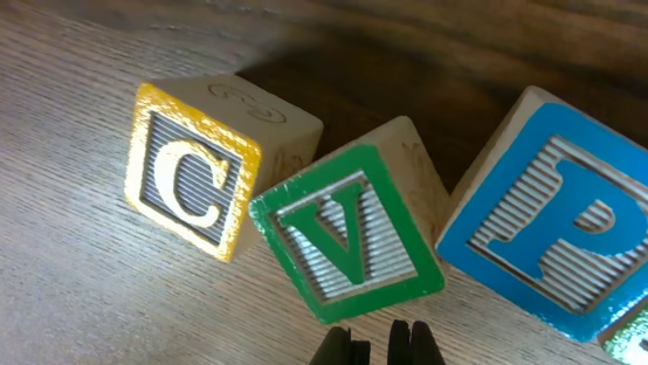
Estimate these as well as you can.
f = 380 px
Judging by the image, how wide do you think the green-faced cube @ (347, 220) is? Something like 39 mm.
